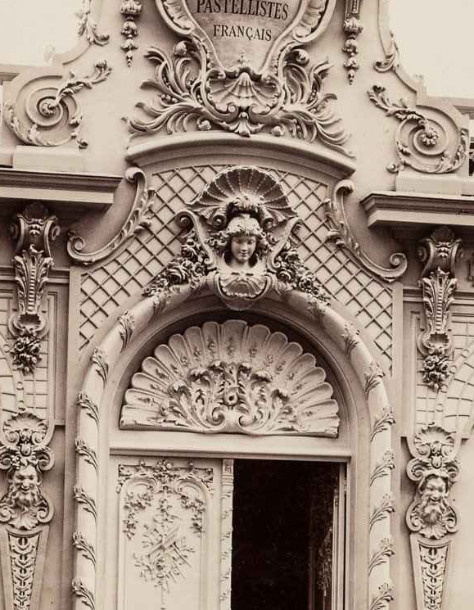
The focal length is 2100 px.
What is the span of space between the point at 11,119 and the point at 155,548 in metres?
3.30

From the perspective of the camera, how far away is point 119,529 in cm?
1529

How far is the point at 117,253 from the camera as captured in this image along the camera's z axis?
50.7 feet

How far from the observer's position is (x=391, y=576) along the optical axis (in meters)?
15.5

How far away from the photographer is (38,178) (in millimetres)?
15039

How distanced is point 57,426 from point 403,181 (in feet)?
10.5

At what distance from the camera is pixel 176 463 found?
15.6m

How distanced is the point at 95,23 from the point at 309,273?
8.04 feet

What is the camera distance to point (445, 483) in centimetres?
1570

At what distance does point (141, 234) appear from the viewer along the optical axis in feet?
50.8

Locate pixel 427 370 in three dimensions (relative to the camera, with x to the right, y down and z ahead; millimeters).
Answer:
(1444, 496, 15848)

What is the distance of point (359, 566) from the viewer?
15534 mm

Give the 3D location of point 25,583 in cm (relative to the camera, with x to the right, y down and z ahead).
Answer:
(-151, 198, 1496)

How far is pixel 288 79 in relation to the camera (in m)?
15.9

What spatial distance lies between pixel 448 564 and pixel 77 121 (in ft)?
14.1

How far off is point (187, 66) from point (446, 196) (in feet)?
7.15

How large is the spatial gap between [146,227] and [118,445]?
1624 millimetres

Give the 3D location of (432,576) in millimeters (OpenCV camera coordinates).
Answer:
(1460, 2028, 15602)
